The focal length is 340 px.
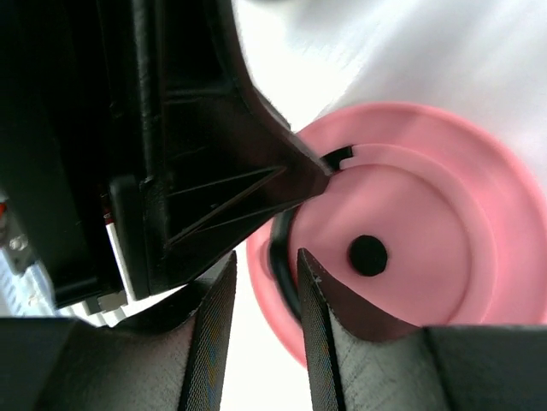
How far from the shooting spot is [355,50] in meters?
0.152

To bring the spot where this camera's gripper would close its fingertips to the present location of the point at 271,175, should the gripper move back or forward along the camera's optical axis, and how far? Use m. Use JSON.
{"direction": "back", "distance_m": 0.045}

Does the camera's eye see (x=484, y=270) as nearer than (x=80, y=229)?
No

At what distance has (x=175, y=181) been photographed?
8.0 cm

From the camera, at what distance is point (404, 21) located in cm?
14.1

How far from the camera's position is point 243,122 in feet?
0.259

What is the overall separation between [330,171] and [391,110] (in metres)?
0.036

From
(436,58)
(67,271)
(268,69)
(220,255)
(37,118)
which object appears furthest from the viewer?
(268,69)

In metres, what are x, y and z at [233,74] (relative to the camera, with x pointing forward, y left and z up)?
(0.064, 0.008, 0.026)

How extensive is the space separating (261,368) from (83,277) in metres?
0.135

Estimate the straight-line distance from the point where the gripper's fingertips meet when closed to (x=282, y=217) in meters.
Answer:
0.019

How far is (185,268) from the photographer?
100mm

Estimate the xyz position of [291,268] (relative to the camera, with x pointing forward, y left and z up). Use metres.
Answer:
(0.158, -0.008, -0.028)

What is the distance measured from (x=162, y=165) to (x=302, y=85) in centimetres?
12.0

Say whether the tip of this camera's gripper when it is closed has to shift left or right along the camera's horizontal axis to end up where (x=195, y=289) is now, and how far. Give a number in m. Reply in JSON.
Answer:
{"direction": "left", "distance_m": 0.019}

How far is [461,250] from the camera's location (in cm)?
12.4

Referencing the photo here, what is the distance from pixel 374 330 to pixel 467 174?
0.087 metres

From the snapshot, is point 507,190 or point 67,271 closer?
point 67,271

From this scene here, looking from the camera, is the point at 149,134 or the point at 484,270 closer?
the point at 149,134

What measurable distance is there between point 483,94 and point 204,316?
0.420ft

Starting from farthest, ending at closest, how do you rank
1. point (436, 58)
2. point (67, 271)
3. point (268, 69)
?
point (268, 69) → point (436, 58) → point (67, 271)

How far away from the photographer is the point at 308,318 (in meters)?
0.103

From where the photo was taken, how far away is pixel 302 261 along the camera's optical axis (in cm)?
12.8

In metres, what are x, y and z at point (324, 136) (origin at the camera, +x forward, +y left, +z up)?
(0.148, -0.022, 0.032)

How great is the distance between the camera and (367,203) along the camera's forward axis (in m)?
0.142

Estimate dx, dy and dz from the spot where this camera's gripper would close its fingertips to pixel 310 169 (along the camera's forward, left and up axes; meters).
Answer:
(-0.031, -0.017, 0.034)

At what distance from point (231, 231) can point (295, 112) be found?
8.5 centimetres
